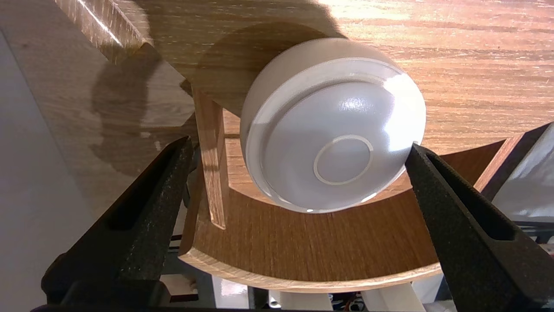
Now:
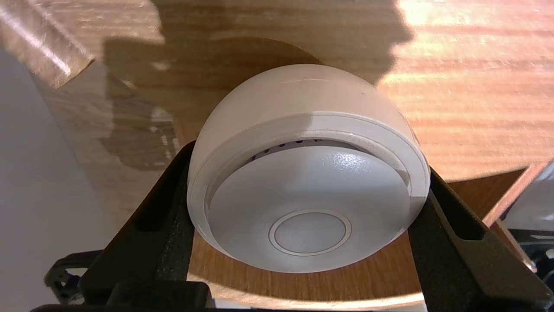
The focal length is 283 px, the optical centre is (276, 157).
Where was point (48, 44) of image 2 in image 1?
[114, 28]
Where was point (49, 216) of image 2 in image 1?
[39, 222]
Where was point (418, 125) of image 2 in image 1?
hidden
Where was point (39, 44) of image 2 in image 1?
[107, 27]
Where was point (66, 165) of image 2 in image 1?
[56, 171]
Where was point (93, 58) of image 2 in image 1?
[146, 41]
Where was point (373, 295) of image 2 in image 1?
[367, 275]
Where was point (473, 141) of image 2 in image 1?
[449, 118]
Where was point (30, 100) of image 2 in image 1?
[23, 105]
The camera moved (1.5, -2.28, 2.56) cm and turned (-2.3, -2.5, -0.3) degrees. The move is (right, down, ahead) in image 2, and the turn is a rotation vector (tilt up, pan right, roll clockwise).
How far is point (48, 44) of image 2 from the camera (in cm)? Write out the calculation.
Same point in image 1: (114, 28)
Lens distortion: small
Corrected for the turn = (114, 28) rotated by (2.3, 2.5, 0.3) degrees = (128, 16)
Shift in x = 128 - 48 = 80 px
Pixels from centre = 128 - 276 = -148 px
Depth = (focal length × move right - pixels from centre × move ahead) / shift = (283 × 1.5 - (-148) × 2.56) / 80 = (424.5 - (-378.88)) / 80 = 803.38 / 80 = 10.0 cm
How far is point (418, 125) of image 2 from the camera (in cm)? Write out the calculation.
Same point in image 1: hidden, so can't triangulate
Depth by eye ≈ 13.8 cm
